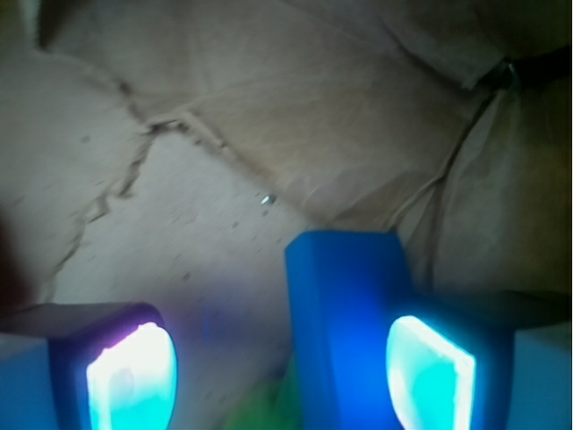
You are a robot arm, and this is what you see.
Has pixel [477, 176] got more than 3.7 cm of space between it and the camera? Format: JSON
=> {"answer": true}
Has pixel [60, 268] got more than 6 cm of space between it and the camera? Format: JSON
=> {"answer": true}
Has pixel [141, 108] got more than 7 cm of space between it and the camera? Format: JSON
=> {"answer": true}
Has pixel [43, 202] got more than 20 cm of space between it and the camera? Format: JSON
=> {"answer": false}
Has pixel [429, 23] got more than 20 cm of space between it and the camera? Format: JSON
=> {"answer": false}
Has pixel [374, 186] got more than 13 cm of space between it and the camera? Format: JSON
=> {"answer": false}
